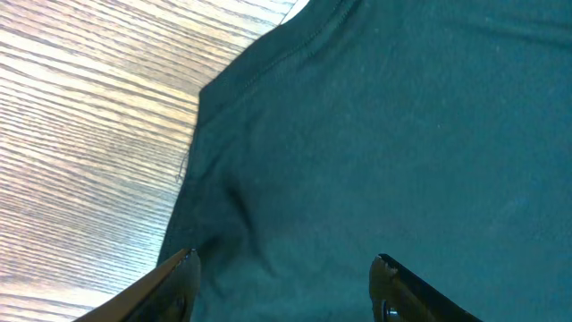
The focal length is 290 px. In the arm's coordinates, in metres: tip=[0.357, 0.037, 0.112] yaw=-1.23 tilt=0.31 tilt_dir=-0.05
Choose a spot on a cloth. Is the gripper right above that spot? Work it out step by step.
Cloth: pixel (382, 146)
Where the gripper would land: (266, 179)
Offset right in the picture ~ 0.087 m
Offset up in the picture ~ 0.024 m
Picture right, in the arm's axes = (cos(yaw), sin(yaw)) = (cos(-1.23), sin(-1.23)) = (0.334, -0.942)
Picture up, in the arm's axes = (-sin(yaw), cos(yaw)) = (0.942, 0.334)
Move = offset right * picture right + offset up * picture up = 0.087 * (0.334, -0.942) + 0.024 * (0.942, 0.334) = (0.052, -0.074) m
Target = tip + move = (0.357, 0.037) + (0.052, -0.074) = (0.409, -0.037) m
Distance to move = sqrt(0.052**2 + (-0.074)**2) = 0.090 m
Lined up (within 0.02 m)? 0.090 >= 0.02, so no
